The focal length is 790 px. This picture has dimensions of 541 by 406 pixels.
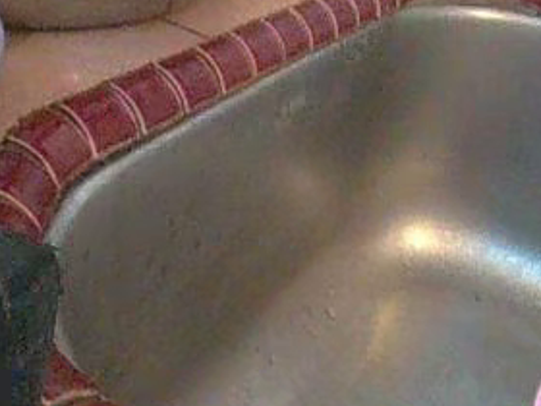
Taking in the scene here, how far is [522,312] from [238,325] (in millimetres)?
141

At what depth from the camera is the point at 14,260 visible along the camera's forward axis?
8.4 cm

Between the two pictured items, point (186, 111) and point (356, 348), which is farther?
point (356, 348)

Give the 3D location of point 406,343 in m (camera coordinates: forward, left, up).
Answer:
(0.354, -0.062, -0.064)

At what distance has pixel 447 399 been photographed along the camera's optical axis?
1.117 ft

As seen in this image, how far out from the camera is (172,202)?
0.24m

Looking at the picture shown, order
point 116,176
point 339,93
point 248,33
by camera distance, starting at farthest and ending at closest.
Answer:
point 339,93
point 248,33
point 116,176

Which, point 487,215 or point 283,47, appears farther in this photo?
point 487,215

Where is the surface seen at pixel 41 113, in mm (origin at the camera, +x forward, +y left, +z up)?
(198, 59, 23)

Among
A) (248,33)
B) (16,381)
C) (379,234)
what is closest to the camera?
(16,381)

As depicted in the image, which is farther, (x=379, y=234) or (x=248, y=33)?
(x=379, y=234)

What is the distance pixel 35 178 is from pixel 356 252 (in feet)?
0.70

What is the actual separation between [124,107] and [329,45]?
112mm

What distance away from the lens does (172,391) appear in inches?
11.83

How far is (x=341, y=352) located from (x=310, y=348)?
14 millimetres

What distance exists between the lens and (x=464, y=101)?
36.5cm

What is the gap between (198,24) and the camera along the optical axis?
10.37 inches

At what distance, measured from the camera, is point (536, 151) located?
0.37 meters

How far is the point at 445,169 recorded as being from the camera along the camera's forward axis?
377 mm

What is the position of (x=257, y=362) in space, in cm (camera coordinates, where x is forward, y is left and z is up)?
(33.4, 0.6, -6.8)

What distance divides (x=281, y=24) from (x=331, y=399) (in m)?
0.16

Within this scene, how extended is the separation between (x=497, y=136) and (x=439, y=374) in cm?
11.5

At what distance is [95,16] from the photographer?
24.1 cm
